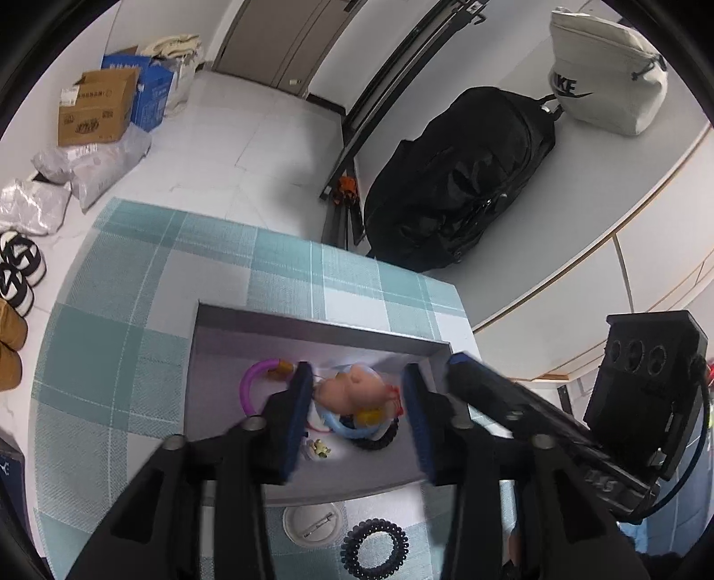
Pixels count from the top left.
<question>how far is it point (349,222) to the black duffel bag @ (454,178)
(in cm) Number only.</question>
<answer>64.9</answer>
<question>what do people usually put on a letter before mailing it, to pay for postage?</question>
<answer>a stamp</answer>
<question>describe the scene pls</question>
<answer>A gripper is over an open grey box of small trinkets on a teal and white checked cloth, with bags, parcels and a tiled floor in the background.</answer>
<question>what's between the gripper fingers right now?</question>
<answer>a small pinkish figure-like object</answer>
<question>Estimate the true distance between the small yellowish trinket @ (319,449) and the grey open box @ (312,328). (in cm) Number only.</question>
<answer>8.3</answer>
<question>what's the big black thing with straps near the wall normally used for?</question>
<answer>carrying belongings</answer>
